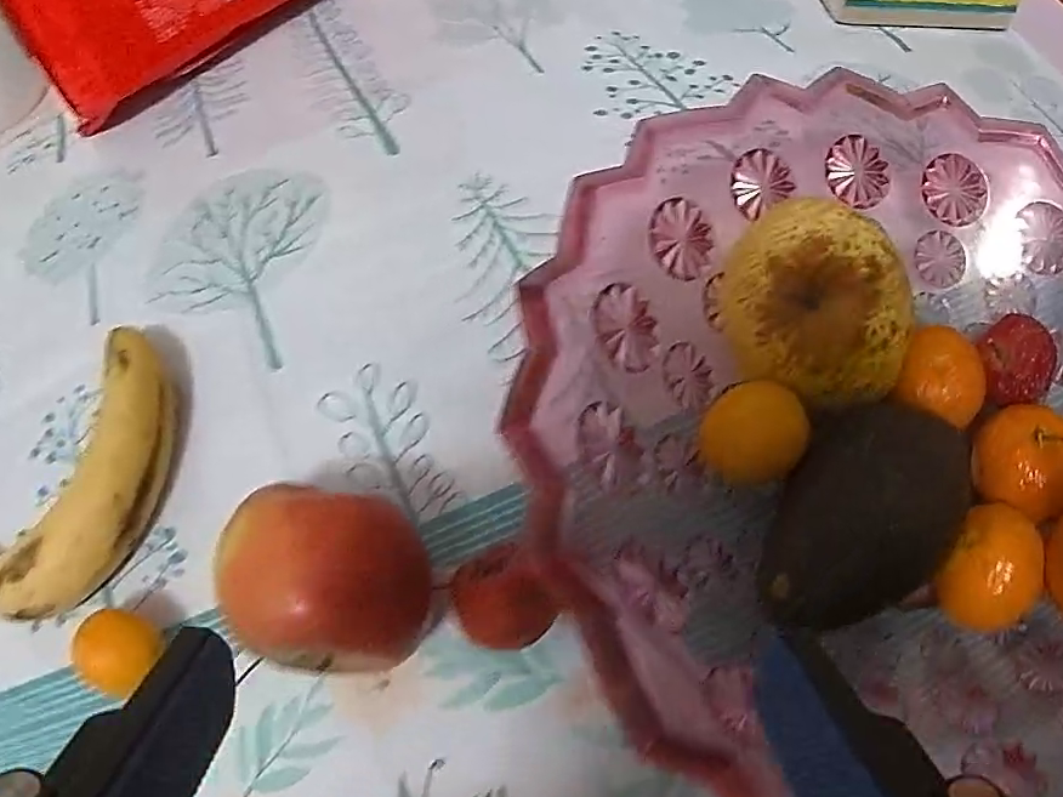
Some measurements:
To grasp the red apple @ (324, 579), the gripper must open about 6.6 cm.
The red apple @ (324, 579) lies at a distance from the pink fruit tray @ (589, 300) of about 11.4 cm.
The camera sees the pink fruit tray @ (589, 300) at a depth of 22.6 cm.
